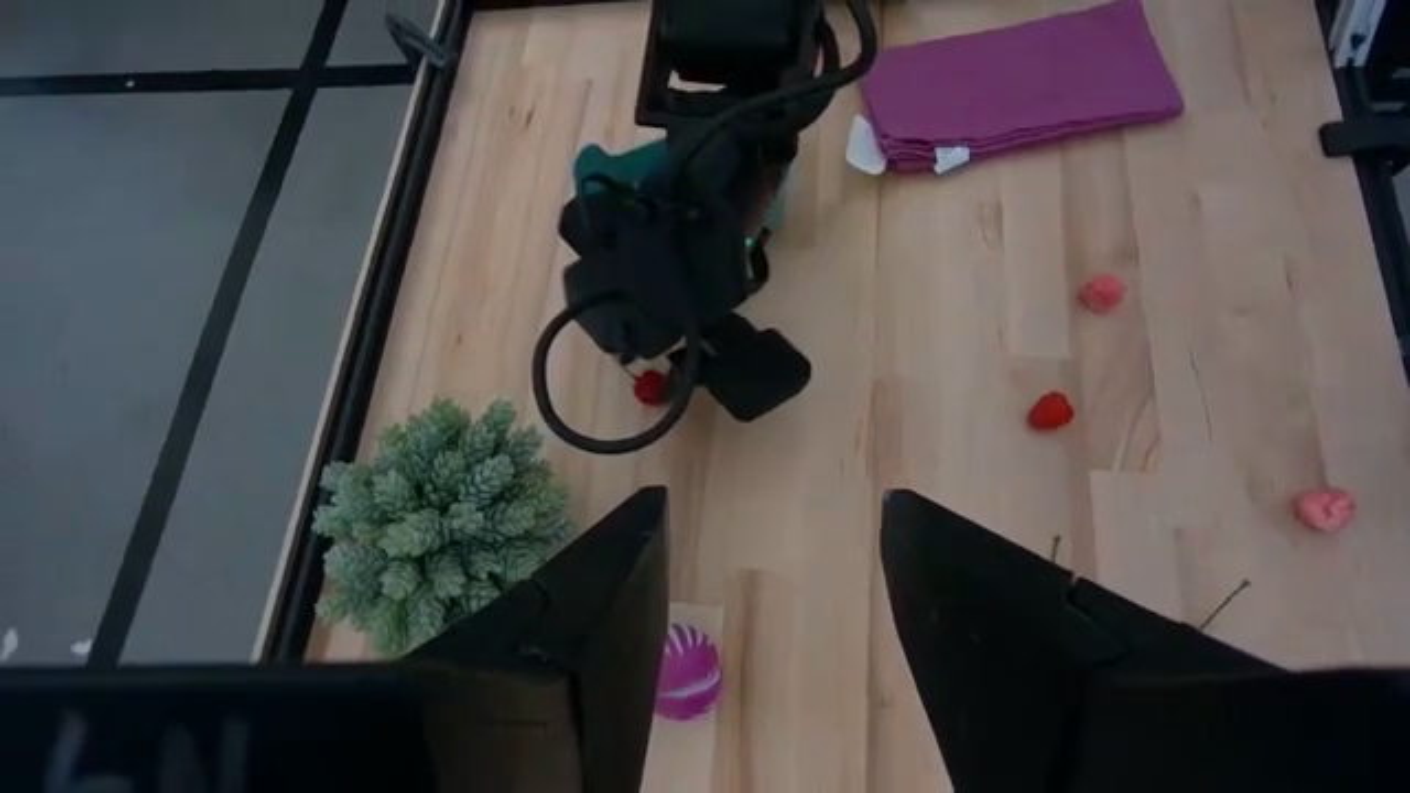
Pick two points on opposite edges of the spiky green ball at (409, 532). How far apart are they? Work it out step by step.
Real size ≈ 12.7 cm
Endpoints: (328, 582), (539, 454)
Size in the image = √((539 − 328)² + (582 − 454)²) = 247 px
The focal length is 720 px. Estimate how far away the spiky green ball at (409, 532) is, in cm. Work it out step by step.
Depth = focal length × real size ÷ size in the image = 720 × 12.7 ÷ 247 = 37.0 cm
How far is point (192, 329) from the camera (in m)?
1.639
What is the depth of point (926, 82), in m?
0.565
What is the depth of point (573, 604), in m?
0.070
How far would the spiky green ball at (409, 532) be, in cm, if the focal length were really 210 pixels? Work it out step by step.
Depth = focal length × real size ÷ size in the image = 210 × 12.7 ÷ 247 = 10.8 cm
